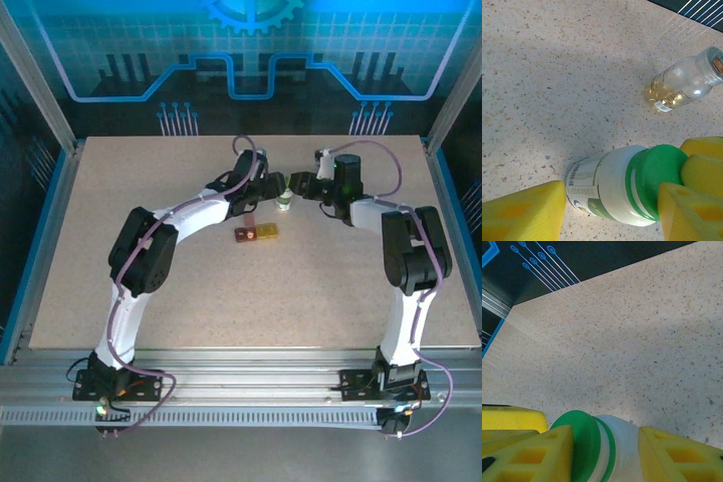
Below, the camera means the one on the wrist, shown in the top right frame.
With 4.9 centimetres more along my pointing direction, would I still be short of the pill bottle seen at (603, 189)? (yes/no) no
With 3 centimetres more along my pointing direction, would I still be short of the bright green cap seen at (656, 173)? (yes/no) no
How far should you strafe to line up with the pill bottle seen at (603, 189) (centimetres)? 0.5 to the left
left/right distance from the fingertips to the bright green cap seen at (656, 173)
I need it in centimetres. 2.4 to the right
